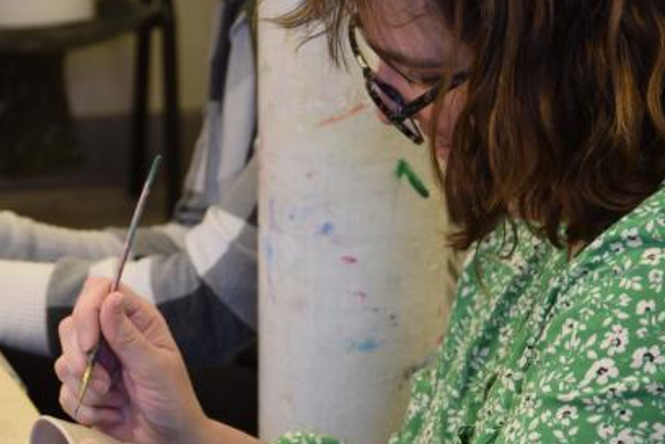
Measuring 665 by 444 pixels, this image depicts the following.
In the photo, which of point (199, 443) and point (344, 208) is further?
point (344, 208)

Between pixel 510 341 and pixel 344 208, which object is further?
pixel 344 208

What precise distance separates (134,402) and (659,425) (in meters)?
0.54

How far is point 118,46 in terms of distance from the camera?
546 cm

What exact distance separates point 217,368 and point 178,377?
3.07 feet

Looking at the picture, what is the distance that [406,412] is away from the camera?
188cm

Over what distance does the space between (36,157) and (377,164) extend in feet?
12.0

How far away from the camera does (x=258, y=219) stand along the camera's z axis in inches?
81.1

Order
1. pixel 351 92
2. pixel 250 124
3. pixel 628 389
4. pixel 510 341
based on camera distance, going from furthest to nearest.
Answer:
pixel 250 124, pixel 351 92, pixel 510 341, pixel 628 389

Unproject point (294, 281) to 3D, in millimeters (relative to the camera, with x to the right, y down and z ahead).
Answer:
(-41, 63, 1883)

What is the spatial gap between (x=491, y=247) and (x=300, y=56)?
36 centimetres

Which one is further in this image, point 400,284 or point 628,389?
point 400,284

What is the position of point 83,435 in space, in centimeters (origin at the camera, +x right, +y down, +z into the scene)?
(-20, 17, 140)

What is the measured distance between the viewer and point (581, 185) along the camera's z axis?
127 centimetres

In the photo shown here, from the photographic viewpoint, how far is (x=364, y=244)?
1846mm

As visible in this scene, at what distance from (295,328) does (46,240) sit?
0.55m

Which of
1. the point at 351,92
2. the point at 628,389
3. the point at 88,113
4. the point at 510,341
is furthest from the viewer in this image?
the point at 88,113

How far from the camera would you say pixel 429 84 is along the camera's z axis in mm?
1331

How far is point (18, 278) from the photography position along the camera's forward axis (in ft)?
6.63

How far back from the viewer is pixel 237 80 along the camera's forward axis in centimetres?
217

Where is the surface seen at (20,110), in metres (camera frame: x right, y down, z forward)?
(-0.93, -0.33, 5.29)

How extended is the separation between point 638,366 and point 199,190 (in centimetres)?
126

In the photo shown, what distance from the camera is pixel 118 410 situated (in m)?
1.54
